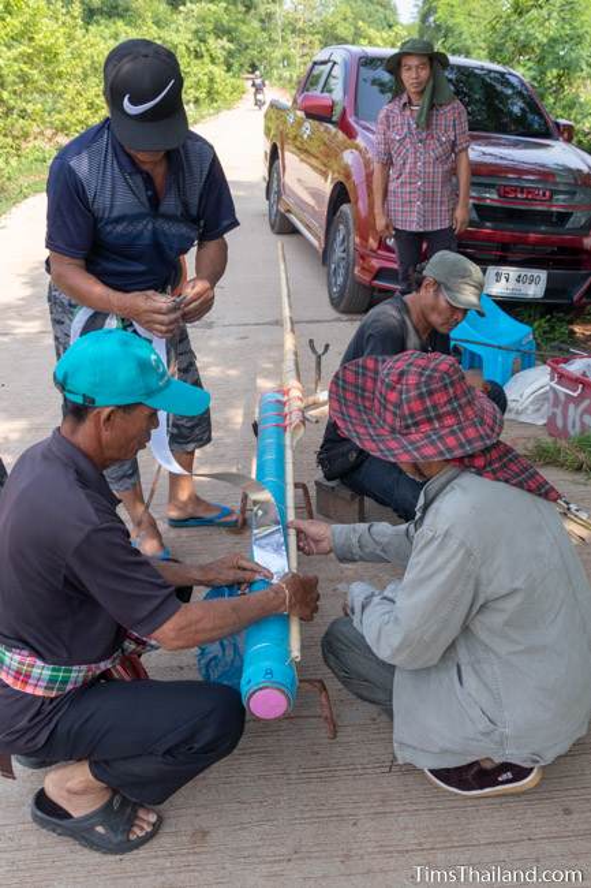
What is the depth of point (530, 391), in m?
4.547
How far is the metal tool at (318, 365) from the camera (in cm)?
417.2
